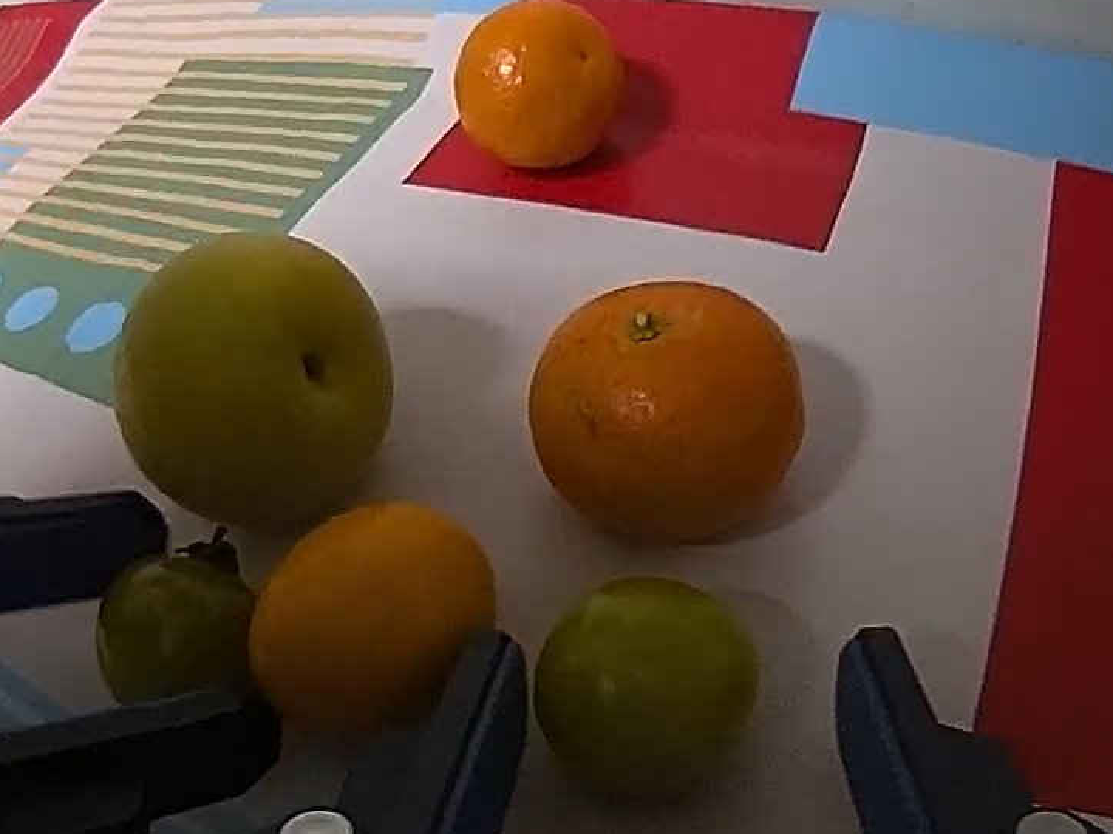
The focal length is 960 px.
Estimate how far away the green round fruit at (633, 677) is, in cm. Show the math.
Real size: about 2.7 cm
Edge pixels: (568, 612), (717, 761)
Size in the image = sqrt((717 - 568)^2 + (761 - 612)^2) = 211 px
Depth = focal length * real size / size in the image = 960 * 2.7 / 211 = 12.3 cm
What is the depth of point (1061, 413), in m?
0.16
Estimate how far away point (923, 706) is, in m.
0.10
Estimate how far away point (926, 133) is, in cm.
22.0
